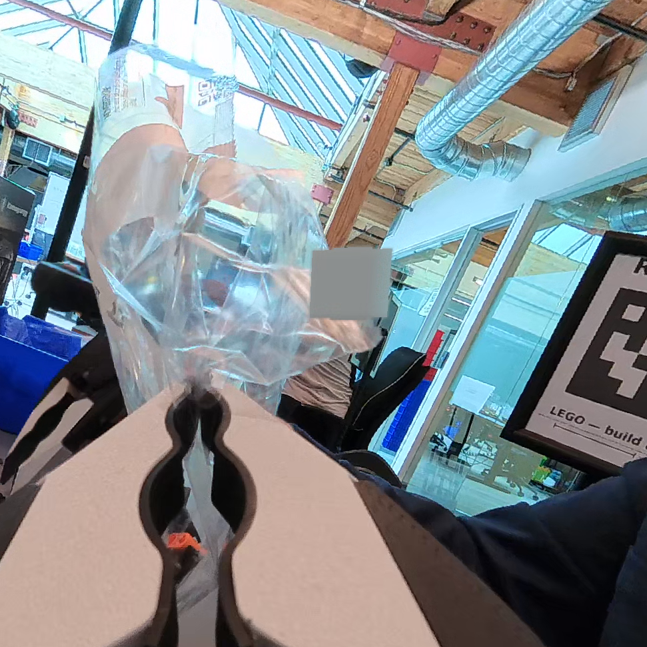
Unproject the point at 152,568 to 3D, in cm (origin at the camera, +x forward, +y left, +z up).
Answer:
(6.9, 2.4, -3.5)

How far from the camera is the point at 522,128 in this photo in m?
5.66

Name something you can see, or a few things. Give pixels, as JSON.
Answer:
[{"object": "crumpled clear plastic bag", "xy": [184, 240]}]

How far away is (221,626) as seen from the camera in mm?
72

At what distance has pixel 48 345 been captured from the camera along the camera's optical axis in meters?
0.69

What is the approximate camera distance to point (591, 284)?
0.87m

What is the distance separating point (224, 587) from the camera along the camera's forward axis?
69 millimetres

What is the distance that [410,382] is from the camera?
2.20 m

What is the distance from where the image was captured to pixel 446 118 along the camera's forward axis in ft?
14.37

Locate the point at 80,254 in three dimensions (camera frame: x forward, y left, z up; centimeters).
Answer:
(170.9, 80.3, 22.0)

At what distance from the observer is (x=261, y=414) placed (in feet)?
0.37
